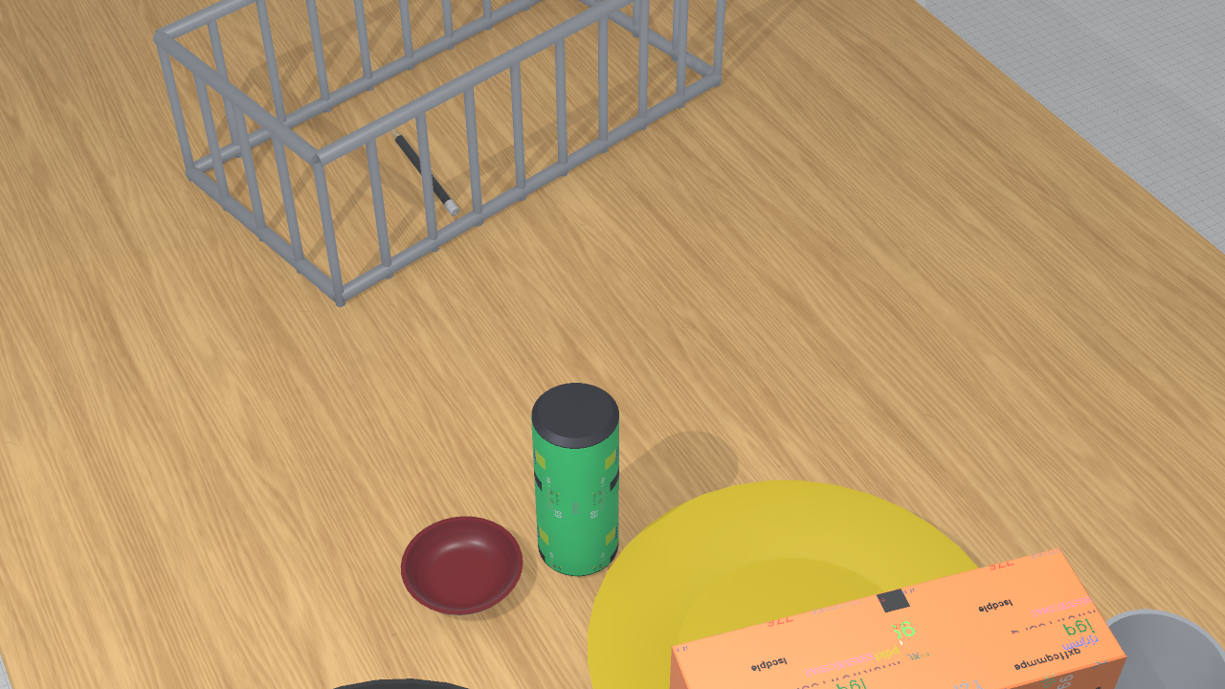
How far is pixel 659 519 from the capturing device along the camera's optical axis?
42.04 inches

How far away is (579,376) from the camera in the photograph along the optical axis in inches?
46.49

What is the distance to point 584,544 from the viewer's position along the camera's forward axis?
3.369 ft

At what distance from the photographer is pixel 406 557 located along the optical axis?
3.424ft

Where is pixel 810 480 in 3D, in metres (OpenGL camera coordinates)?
(0.135, -0.093, -1.112)

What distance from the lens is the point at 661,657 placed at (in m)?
1.002

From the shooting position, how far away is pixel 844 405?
116.1cm

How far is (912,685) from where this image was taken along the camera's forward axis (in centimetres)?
66.4

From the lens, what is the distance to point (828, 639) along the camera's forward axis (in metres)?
0.680

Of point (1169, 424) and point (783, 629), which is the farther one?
point (1169, 424)

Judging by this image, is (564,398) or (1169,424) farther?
(1169,424)

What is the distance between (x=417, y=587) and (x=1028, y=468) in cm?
42.5

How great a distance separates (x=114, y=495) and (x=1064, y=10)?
2.139m

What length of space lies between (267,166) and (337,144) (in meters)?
0.231

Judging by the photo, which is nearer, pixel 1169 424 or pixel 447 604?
pixel 447 604

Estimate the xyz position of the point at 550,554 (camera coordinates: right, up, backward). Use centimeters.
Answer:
(-4.0, -13.5, -104.4)

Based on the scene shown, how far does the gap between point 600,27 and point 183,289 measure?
1.252 feet
